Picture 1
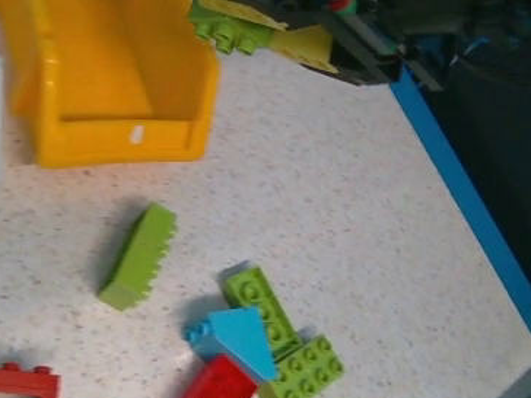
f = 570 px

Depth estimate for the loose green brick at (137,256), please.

0.334m

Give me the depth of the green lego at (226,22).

0.277m

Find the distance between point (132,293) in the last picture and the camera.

0.323m

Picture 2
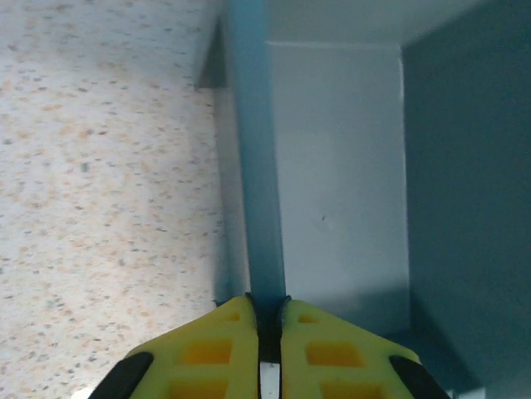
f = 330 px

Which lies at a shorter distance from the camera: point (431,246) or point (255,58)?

point (255,58)

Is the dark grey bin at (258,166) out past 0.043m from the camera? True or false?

true

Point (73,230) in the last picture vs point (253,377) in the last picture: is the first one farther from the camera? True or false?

true

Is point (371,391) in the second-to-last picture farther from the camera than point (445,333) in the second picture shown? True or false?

true

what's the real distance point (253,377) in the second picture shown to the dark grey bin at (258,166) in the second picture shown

0.046m

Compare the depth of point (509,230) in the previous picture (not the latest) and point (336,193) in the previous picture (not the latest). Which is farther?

point (509,230) in the previous picture (not the latest)

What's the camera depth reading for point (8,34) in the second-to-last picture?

0.369m

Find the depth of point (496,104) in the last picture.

0.160m

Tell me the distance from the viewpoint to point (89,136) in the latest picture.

0.178m

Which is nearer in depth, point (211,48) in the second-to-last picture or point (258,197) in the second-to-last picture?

point (211,48) in the second-to-last picture

